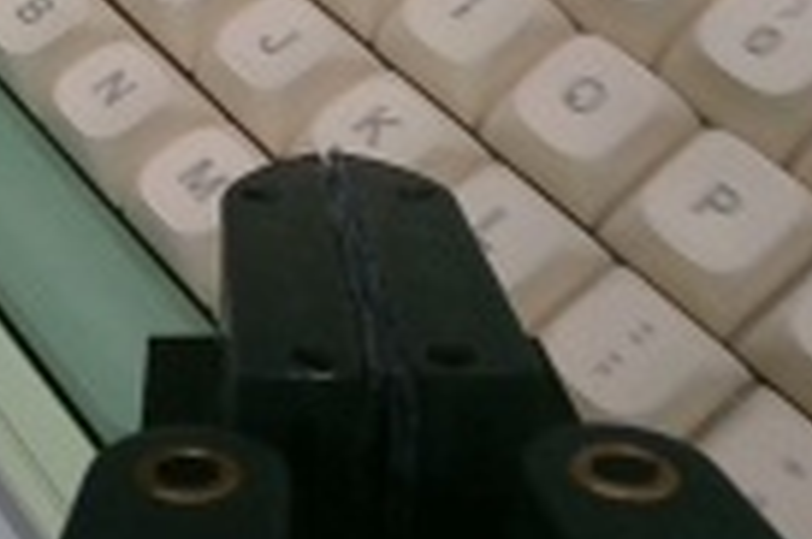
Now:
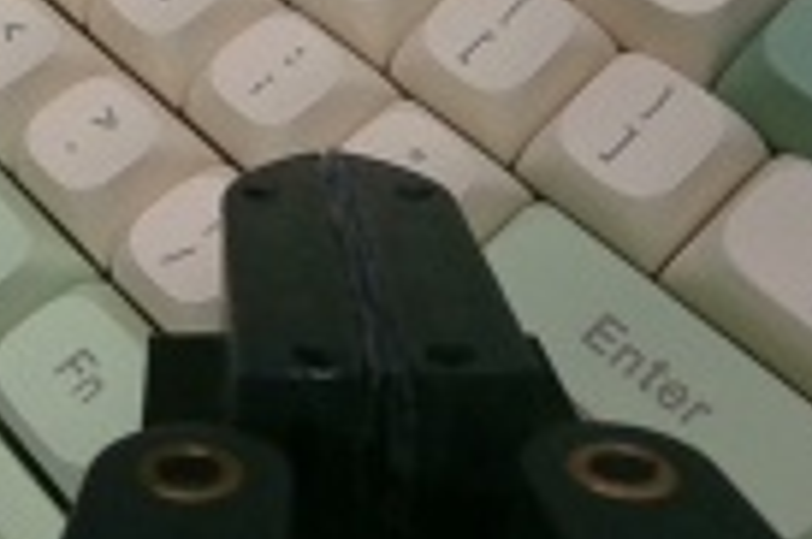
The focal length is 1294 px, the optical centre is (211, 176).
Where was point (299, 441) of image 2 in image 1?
on the gripper
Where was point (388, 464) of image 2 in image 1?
on the gripper
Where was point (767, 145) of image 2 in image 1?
out of view
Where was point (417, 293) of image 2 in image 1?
on the gripper
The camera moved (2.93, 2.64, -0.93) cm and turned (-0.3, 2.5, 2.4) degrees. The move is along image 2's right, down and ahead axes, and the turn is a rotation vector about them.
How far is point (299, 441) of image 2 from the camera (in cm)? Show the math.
Match in image 1: it moves with the camera, so can't triangulate
Depth by eye ≈ 7.1 cm
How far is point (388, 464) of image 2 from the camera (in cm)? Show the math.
Match in image 1: it moves with the camera, so can't triangulate
Depth by eye ≈ 7.0 cm
